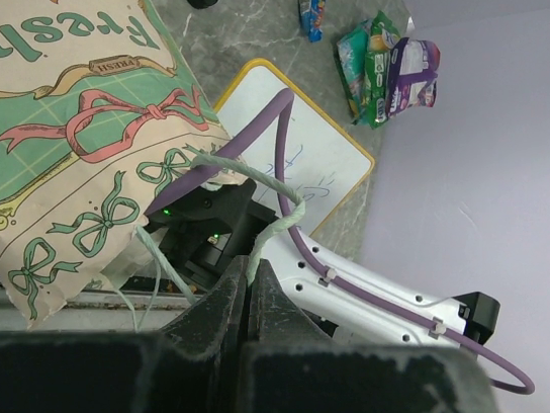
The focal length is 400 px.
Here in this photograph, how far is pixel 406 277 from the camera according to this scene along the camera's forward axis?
2.923 ft

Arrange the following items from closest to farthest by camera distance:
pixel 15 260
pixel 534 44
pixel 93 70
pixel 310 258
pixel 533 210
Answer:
pixel 15 260 → pixel 93 70 → pixel 310 258 → pixel 533 210 → pixel 534 44

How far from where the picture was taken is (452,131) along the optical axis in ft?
2.980

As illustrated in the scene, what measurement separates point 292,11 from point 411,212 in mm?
523

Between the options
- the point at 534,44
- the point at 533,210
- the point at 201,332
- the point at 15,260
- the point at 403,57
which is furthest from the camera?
the point at 534,44

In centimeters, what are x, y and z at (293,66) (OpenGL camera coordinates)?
(3.0, 22.5, -64.2)

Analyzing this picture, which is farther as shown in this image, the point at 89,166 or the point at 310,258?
the point at 310,258

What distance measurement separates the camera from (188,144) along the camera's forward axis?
0.214 meters

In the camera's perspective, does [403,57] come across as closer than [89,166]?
No

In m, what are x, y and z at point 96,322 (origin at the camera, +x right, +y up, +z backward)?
(-0.194, -0.126, -0.423)

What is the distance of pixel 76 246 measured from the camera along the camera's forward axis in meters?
0.180

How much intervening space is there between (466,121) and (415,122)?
117mm

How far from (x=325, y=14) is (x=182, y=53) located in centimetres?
33.3

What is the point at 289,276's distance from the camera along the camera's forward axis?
0.310 meters

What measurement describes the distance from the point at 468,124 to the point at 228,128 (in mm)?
688

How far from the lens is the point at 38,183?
0.179 meters

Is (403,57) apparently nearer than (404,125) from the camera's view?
Yes

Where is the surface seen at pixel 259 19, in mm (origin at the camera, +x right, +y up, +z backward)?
(-22, 265, -566)

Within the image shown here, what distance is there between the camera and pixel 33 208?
17.8cm

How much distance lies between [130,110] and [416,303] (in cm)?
25.3

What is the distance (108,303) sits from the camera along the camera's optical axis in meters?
0.431

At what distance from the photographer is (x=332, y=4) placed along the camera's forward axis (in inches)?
27.84

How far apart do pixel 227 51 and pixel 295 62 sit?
15.4 cm
